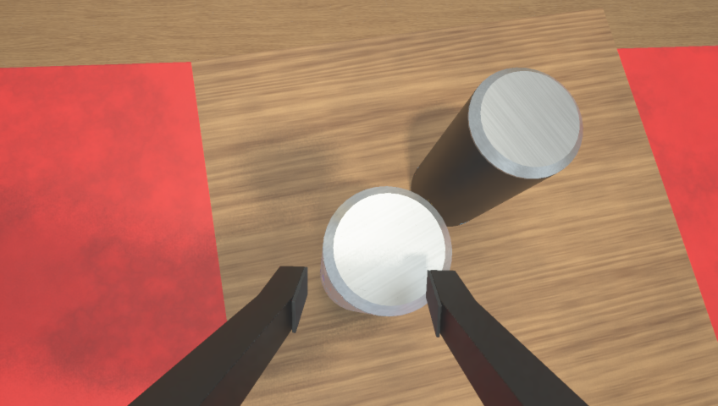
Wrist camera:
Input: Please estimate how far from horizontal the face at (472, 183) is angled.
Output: 90 deg
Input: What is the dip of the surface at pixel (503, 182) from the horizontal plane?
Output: 90 deg
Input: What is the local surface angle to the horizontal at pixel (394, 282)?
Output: 0 deg
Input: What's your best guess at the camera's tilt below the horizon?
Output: 76 deg
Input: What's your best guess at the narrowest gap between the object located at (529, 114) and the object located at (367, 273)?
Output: 3.2 centimeters
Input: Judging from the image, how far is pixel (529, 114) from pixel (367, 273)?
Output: 10.0 centimeters
